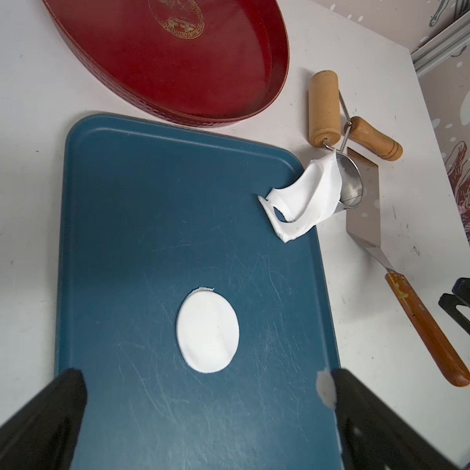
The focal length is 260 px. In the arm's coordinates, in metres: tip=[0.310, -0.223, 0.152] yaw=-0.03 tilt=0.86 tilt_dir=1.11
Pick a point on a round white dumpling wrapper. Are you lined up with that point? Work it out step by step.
Round white dumpling wrapper: pixel (206, 317)
Spot straight below the gripper: (134, 344)
Error right in the image ≈ 0.061 m
Error up in the image ≈ 0.019 m
Image right, in the arm's axes = (cos(yaw), sin(yaw)) = (cos(-0.03), sin(-0.03)) = (1.000, -0.030)
Image up, in the arm's axes = (-sin(yaw), cos(yaw)) = (0.030, 1.000)
Move = error right · image right + error up · image up = 0.061 · (1.000, -0.030) + 0.019 · (0.030, 1.000) = (0.062, 0.017) m
Goal = tip + move = (0.310, -0.223) + (0.062, 0.017) = (0.372, -0.206) m
Length of the move = √(0.062² + 0.017²) = 0.064 m
Lined up (within 0.02 m)? 0.064 ≥ 0.02, so no
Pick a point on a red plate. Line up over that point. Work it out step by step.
Red plate: pixel (194, 59)
Spot straight below the gripper: (134, 344)
Error right in the image ≈ 0.045 m
Error up in the image ≈ 0.290 m
Image right, in the arm's axes = (cos(yaw), sin(yaw)) = (cos(-0.03), sin(-0.03)) = (1.000, -0.030)
Image up, in the arm's axes = (-sin(yaw), cos(yaw)) = (0.030, 1.000)
Move = error right · image right + error up · image up = 0.045 · (1.000, -0.030) + 0.290 · (0.030, 1.000) = (0.054, 0.289) m
Goal = tip + move = (0.310, -0.223) + (0.054, 0.289) = (0.364, 0.066) m
Length of the move = √(0.054² + 0.289²) = 0.294 m
Already lined up (within 0.02 m)? 0.294 ≥ 0.02, so no
